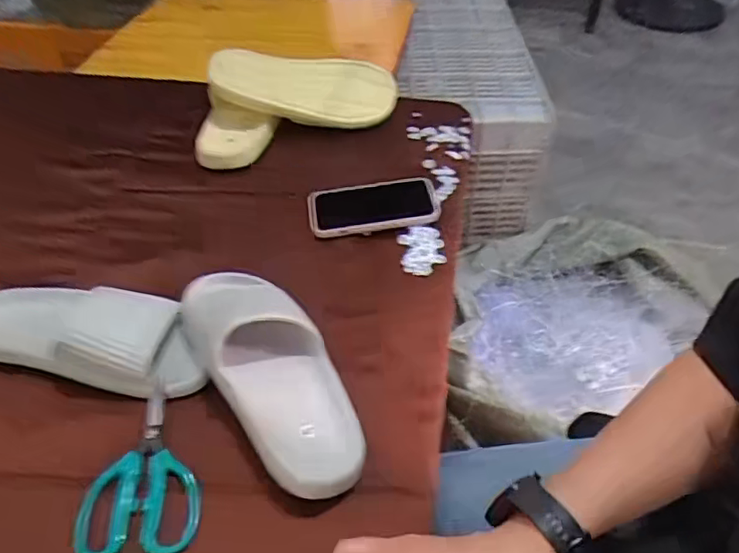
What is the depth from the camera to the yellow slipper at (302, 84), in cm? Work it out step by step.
Edge pixels: (208, 80), (398, 98)
Actual size across the line of sight ≈ 26.5 cm
Apparent size = √((398 - 208)² + (98 - 80)²) = 191 px
Focal length ≈ 580 px
Depth = focal length · actual size / apparent size = 580 · 26.5 / 191 = 80.5 cm
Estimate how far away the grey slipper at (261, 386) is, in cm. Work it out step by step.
Edge pixels: (213, 273), (349, 490)
Actual size across the line of sight ≈ 23.3 cm
Apparent size = √((349 - 213)² + (490 - 273)²) = 256 px
Depth = focal length · actual size / apparent size = 580 · 23.3 / 256 = 52.8 cm
